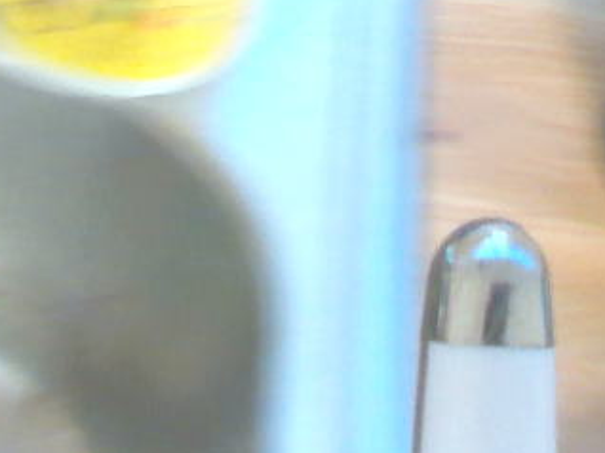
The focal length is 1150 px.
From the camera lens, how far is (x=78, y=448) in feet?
1.642

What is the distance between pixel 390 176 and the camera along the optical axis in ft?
1.280

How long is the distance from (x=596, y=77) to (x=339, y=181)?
15.7cm

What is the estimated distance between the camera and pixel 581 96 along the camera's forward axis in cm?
48.0

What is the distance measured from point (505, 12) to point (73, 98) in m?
0.196

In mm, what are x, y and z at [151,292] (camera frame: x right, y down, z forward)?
(-57, 25, 432)

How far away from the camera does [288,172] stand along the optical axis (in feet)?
1.240

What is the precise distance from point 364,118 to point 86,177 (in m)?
0.103

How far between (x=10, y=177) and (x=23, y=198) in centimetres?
1.2

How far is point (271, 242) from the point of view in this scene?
364mm

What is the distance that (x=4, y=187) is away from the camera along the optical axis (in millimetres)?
439

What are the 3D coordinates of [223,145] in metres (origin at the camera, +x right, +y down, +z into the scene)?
(-0.026, -0.027, 0.376)

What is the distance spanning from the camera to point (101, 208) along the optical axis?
1.394 ft

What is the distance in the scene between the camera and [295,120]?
38.9 cm

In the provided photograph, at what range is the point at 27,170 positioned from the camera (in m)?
0.426

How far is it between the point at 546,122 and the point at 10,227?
21.7cm

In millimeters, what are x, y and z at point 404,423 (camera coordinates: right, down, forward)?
(30, 59, 348)

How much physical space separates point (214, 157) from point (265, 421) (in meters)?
0.090
